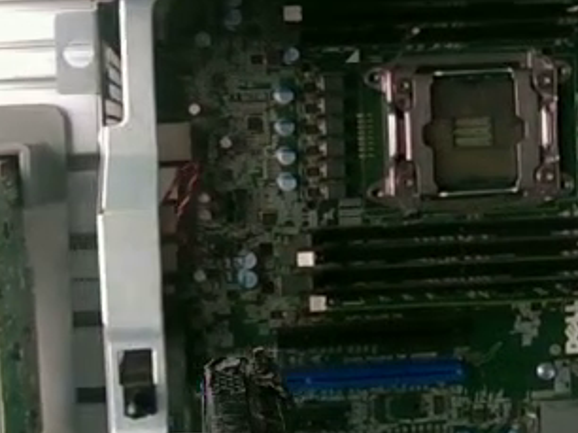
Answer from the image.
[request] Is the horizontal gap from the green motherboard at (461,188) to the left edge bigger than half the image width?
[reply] yes
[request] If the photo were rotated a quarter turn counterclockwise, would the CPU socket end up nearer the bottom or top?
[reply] top
